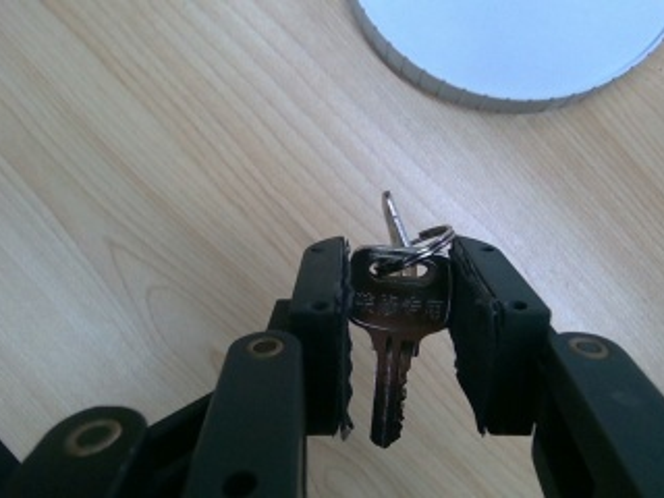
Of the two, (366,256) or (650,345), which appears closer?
(366,256)

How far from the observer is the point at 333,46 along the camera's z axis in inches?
8.61

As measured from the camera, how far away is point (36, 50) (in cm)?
22.9

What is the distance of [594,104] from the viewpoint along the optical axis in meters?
0.209

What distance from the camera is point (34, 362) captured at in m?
0.222

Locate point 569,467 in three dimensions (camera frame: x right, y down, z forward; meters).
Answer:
(0.034, 0.032, 0.063)

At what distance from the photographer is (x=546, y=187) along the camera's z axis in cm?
20.9

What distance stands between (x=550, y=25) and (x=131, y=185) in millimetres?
212

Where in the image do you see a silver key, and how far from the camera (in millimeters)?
(399, 312), 98 millimeters

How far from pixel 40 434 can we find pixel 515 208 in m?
0.249

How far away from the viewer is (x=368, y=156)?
215 millimetres

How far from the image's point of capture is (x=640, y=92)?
20.8 cm

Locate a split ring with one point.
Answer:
(420,247)

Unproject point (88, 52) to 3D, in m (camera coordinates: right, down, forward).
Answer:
(-0.119, -0.096, 0.227)

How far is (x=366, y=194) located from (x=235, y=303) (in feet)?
0.265

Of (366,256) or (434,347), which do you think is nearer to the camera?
(366,256)

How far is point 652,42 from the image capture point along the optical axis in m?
0.197
